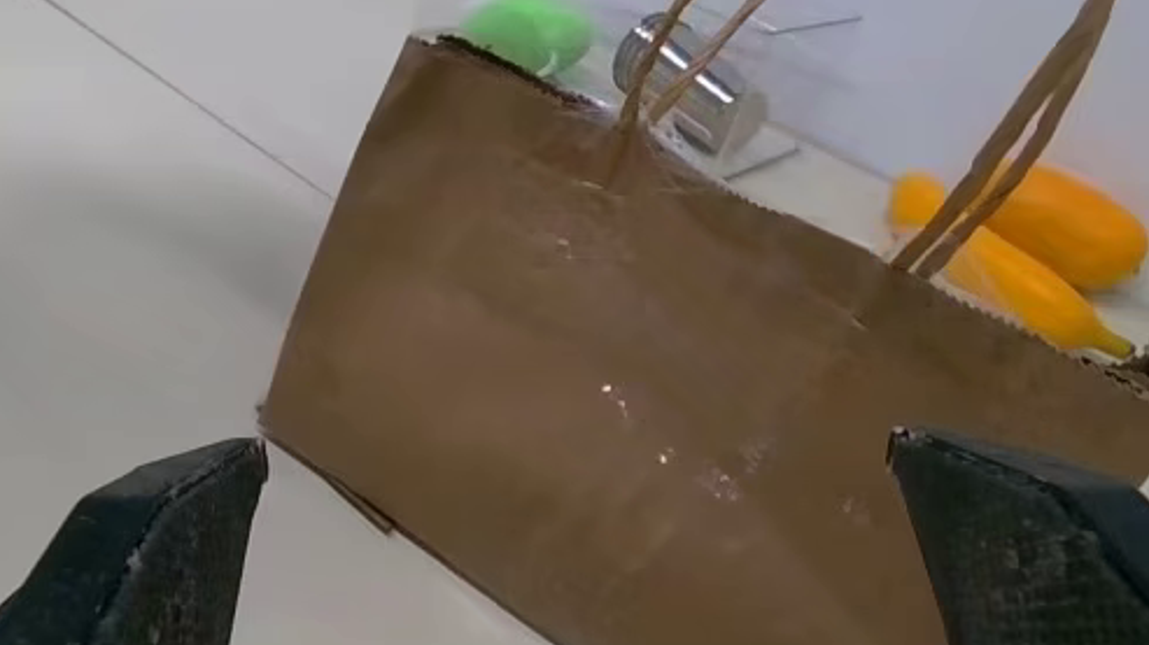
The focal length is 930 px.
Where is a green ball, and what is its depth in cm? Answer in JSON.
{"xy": [534, 31], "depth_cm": 59.9}
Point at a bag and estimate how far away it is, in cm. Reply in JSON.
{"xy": [607, 380], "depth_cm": 24.0}
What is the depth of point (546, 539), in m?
0.254
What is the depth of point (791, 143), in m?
0.655
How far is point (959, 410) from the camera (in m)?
0.201
